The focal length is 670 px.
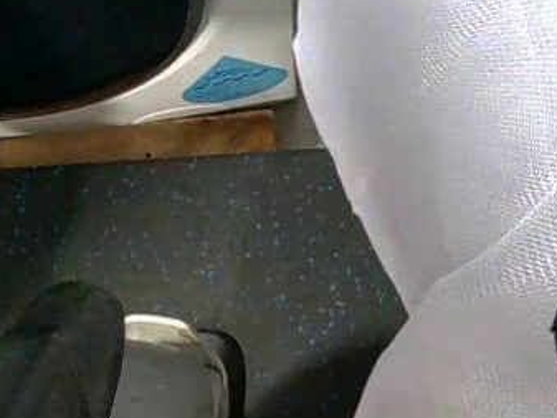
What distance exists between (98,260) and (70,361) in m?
0.585

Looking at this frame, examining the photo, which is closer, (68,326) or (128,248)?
(68,326)

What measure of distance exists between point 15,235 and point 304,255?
0.287 metres

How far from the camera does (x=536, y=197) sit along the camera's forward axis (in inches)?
5.17

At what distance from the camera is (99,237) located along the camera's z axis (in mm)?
641

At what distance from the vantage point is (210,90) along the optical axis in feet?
2.099

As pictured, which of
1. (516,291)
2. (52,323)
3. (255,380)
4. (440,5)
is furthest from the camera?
(255,380)

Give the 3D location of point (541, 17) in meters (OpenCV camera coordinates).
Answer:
(0.049, -0.036, 0.131)

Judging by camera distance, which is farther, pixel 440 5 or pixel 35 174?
pixel 35 174

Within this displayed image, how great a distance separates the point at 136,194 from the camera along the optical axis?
647 millimetres

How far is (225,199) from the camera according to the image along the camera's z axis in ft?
2.105

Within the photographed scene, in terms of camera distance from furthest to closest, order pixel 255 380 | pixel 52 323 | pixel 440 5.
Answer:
pixel 255 380, pixel 440 5, pixel 52 323

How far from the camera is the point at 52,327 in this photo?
0.075 meters

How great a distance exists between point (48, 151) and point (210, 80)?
0.683 feet

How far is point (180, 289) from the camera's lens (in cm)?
63.0

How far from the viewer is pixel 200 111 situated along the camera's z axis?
699 mm

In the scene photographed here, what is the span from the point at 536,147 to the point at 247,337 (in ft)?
1.681

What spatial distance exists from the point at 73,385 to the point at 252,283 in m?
0.559

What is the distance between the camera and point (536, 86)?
5.20 inches

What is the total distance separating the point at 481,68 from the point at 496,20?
10 mm

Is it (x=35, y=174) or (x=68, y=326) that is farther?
(x=35, y=174)

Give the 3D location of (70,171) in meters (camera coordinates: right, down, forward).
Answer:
(-0.208, -0.038, 0.658)

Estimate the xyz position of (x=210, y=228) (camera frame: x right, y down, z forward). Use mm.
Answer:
(-65, 20, 638)
